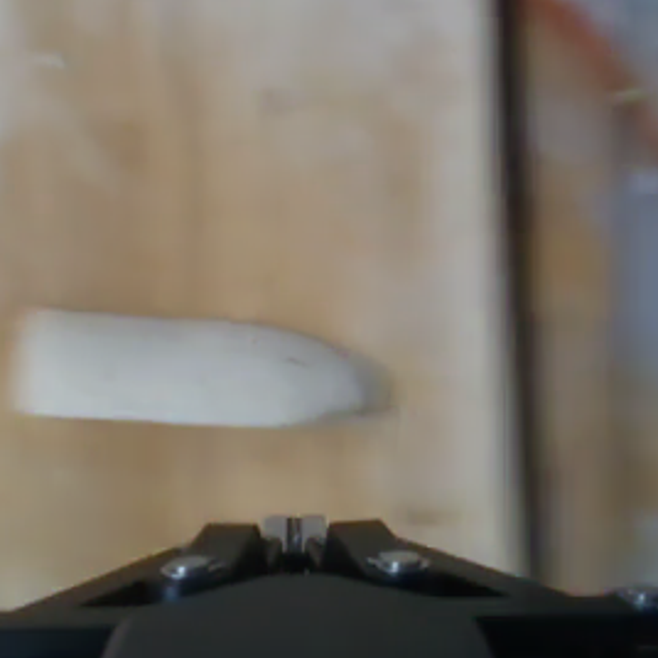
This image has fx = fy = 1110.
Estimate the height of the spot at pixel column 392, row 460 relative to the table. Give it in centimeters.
1.8
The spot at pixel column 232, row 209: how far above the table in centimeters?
1.8
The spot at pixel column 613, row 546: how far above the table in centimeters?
0.0
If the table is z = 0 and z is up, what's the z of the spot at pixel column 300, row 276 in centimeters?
1.8
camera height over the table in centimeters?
38.7
